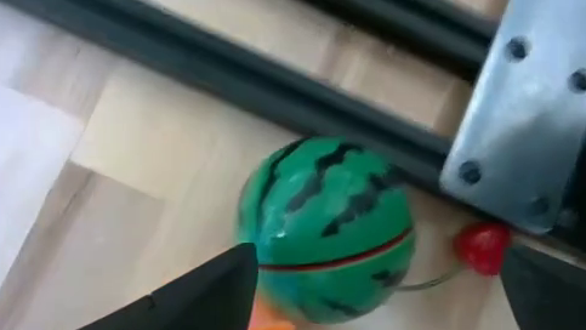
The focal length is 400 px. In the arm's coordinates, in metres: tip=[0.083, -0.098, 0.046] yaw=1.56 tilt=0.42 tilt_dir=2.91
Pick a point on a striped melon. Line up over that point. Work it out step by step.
Striped melon: at (325, 229)
Where the gripper would land: (386, 256)
Gap right in the image ≈ -0.018 m
Gap up in the image ≈ 0.009 m
Image right, in the arm's axes = (cos(yaw), sin(yaw)) = (cos(1.56), sin(1.56)) = (0.011, 1.000)
Image up, in the arm's axes = (-sin(yaw), cos(yaw)) = (-1.000, 0.011)
Move = gap right · image right + gap up · image up = -0.018 · (0.011, 1.000) + 0.009 · (-1.000, 0.011) = (-0.009, -0.018) m
Target = tip + move = (0.083, -0.098) + (-0.009, -0.018) = (0.074, -0.116) m
Distance to move = √((-0.009)² + (-0.018)²) = 0.02012 m
Lined up already (within 0.02 m)? 0.02012 ≥ 0.02, so no
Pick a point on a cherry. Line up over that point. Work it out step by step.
Cherry: at (485, 245)
Where the gripper would land: (386, 256)
Gap right in the image ≈ 0.048 m
Gap up in the image ≈ 0.000 m
Image right, in the arm's axes = (cos(yaw), sin(yaw)) = (cos(1.56), sin(1.56)) = (0.011, 1.000)
Image up, in the arm's axes = (-sin(yaw), cos(yaw)) = (-1.000, 0.011)
Move = gap right · image right + gap up · image up = 0.048 · (0.011, 1.000) + 0.000 · (-1.000, 0.011) = (0.001, 0.048) m
Target = tip + move = (0.083, -0.098) + (0.001, 0.048) = (0.084, -0.050) m
Distance to move = √(0.001² + 0.048²) = 0.048 m
Lined up already (within 0.02 m)? 0.048 ≥ 0.02, so no
